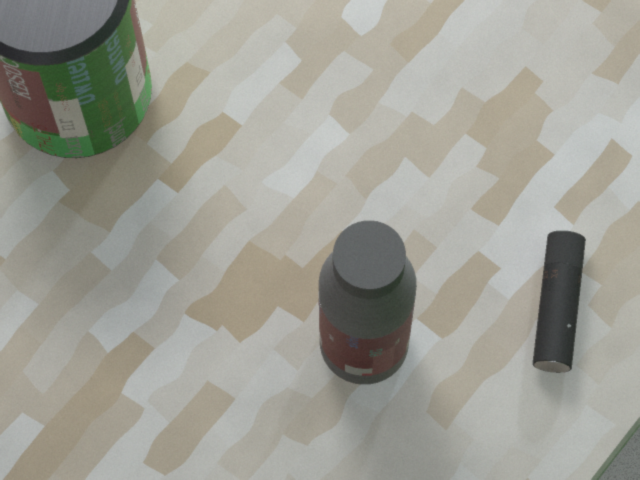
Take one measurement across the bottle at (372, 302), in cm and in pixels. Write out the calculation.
Actual size ≈ 4.0 cm
Opposite edges: (319, 299), (413, 305)
Size in the image = sqrt((413 - 319)^2 + (305 - 299)^2) = 94 px
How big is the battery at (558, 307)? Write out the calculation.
Actual size ≈ 6.7 cm
Opposite edges: (551, 371), (567, 231)
Size in the image = sqrt((567 - 551)^2 + (371 - 231)^2) = 141 px
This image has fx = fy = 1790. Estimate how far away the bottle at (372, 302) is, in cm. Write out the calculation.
Distance = focal length * actual size / size in the image = 1790 * 4.0 / 94 = 76.2 cm
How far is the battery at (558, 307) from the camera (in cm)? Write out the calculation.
Distance = focal length * actual size / size in the image = 1790 * 6.7 / 141 = 85.1 cm
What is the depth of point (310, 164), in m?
0.877
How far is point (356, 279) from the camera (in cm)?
73.0
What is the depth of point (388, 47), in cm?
89.9
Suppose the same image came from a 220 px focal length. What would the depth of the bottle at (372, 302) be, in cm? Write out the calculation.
Distance = focal length * actual size / size in the image = 220 * 4.0 / 94 = 9.4 cm
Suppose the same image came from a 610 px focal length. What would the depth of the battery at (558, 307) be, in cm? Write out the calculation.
Distance = focal length * actual size / size in the image = 610 * 6.7 / 141 = 29.0 cm
